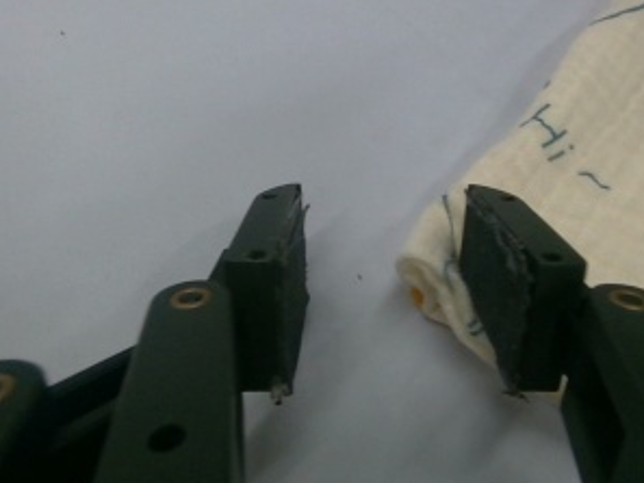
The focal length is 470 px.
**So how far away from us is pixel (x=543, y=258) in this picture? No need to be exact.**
Around 0.07 meters.

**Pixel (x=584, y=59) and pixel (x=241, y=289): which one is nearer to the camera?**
Pixel (x=241, y=289), it seems.

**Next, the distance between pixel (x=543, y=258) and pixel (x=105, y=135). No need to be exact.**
The distance is about 0.12 meters.

